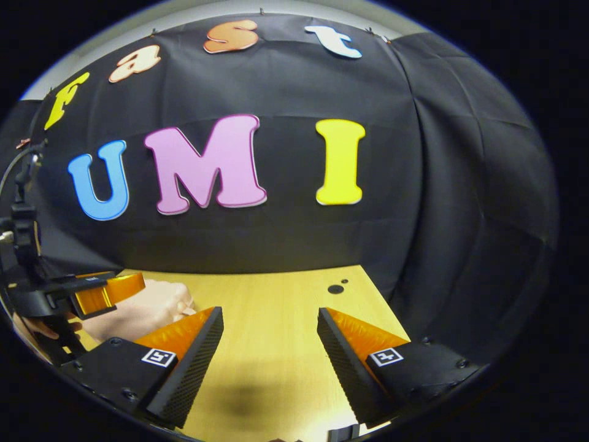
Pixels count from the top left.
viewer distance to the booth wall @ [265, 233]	63.9 cm
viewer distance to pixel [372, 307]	52.4 cm
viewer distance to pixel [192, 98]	42.7 cm
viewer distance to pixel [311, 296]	60.3 cm
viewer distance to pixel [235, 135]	49.2 cm
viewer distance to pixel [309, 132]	53.2 cm
